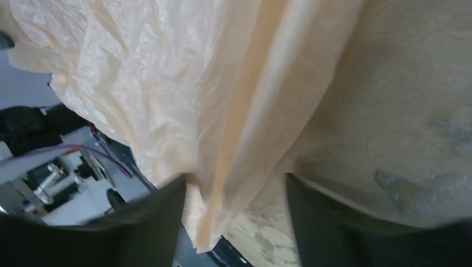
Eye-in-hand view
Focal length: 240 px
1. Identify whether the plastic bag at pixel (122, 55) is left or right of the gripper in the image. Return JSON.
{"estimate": "left"}
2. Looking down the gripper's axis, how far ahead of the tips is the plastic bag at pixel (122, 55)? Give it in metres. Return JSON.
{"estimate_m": 0.103}
